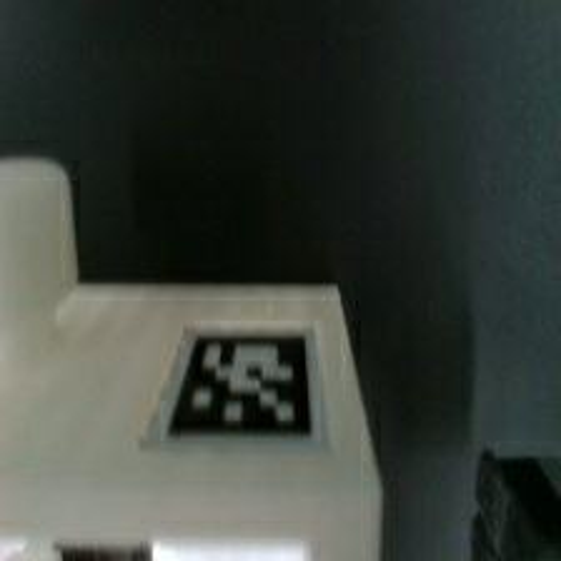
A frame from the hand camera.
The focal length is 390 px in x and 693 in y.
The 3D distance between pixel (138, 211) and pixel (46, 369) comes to 1 in.
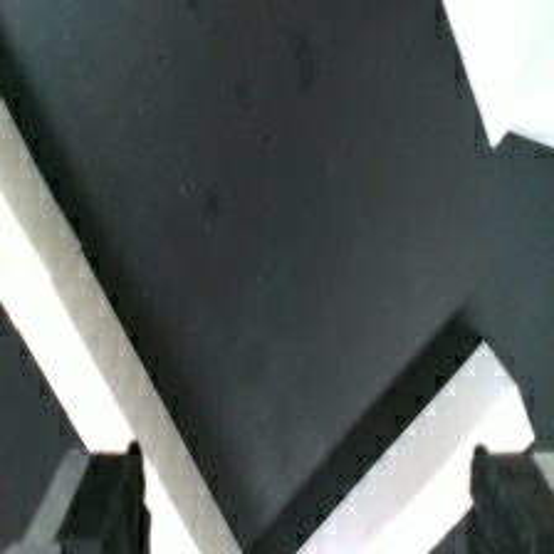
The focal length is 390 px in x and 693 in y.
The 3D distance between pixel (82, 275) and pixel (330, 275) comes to 5 in.
